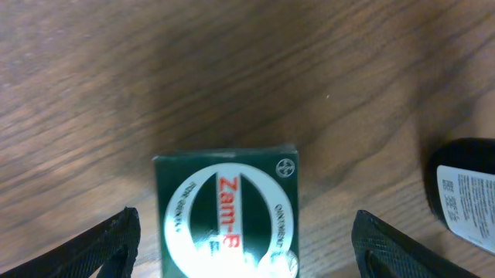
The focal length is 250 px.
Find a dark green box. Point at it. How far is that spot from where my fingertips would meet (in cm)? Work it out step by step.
Where the fingertips would meet: pixel (244, 230), depth ≈ 9.5 cm
Dark green box: pixel (227, 188), depth ≈ 10.9 cm
Forward = object depth - fingertip depth = 10.9 - 9.5 = 1.4 cm
Right of the fingertips ≈ -0.7 cm
Down from the fingertips ≈ -1.3 cm
Distance = √(forward² + right² + down²) = √(1.4² + (-0.7)² + (-1.3)²) = 2.0 cm
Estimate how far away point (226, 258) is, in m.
0.111
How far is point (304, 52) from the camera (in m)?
0.132
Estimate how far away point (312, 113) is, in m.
0.133
